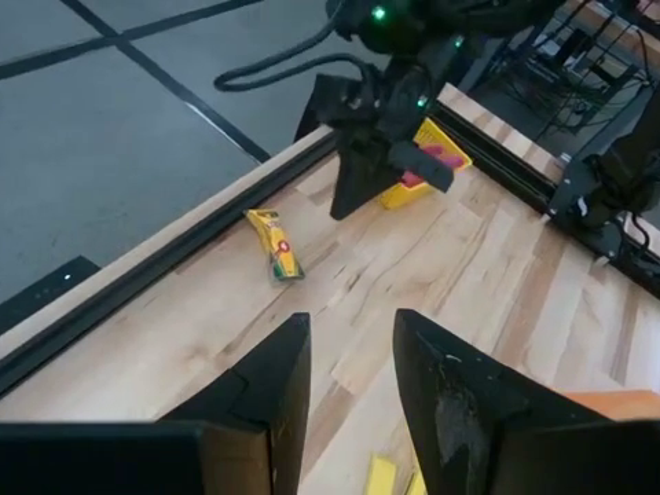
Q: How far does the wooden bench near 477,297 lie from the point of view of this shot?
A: About 57.3 cm.
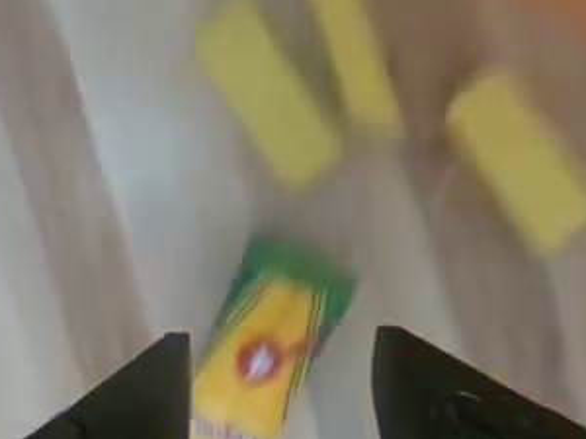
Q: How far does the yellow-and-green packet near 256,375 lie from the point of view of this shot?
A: About 19.2 cm.
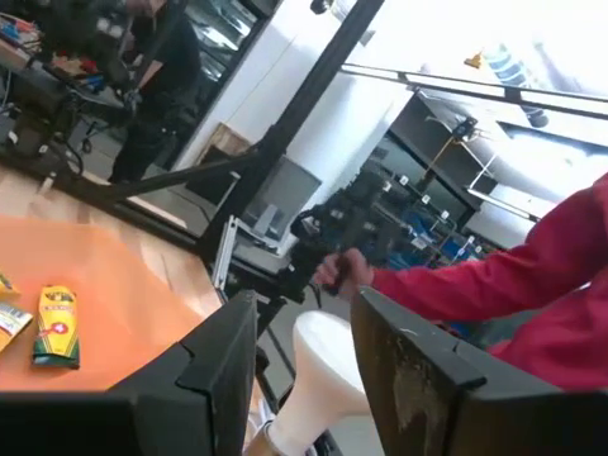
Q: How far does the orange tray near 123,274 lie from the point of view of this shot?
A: About 44.9 cm.
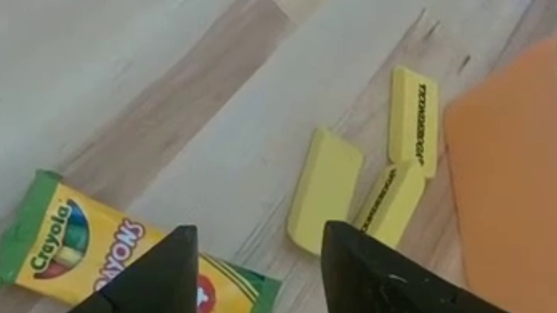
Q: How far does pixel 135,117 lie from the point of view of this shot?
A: About 19.8 cm.
